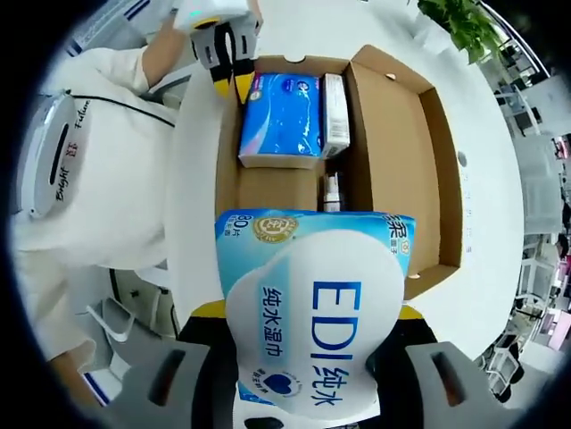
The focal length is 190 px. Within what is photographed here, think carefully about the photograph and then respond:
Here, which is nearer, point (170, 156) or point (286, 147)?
point (286, 147)

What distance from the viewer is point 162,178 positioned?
24.6 centimetres

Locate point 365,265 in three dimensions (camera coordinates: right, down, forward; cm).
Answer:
(2.4, 1.7, 6.4)

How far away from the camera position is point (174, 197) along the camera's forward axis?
0.813 feet

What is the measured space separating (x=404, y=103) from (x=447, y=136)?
0.085 metres

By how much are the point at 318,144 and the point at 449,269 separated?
0.252 m

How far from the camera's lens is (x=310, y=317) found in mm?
64

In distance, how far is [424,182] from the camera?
0.711 ft

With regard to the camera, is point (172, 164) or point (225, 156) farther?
point (172, 164)

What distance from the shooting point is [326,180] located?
0.248m

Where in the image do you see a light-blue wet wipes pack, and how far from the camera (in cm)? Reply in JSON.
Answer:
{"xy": [311, 322], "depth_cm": 6.3}

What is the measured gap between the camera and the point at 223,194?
18.7 centimetres

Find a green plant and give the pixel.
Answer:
[463, 27]

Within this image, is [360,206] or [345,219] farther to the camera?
[360,206]

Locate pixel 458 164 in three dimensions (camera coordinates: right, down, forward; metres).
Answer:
(0.232, -0.080, 0.196)

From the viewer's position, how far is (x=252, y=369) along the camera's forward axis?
0.065m

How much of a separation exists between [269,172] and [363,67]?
0.211 metres

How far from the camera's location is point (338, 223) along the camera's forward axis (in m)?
0.077

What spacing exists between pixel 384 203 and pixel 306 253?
0.148 m
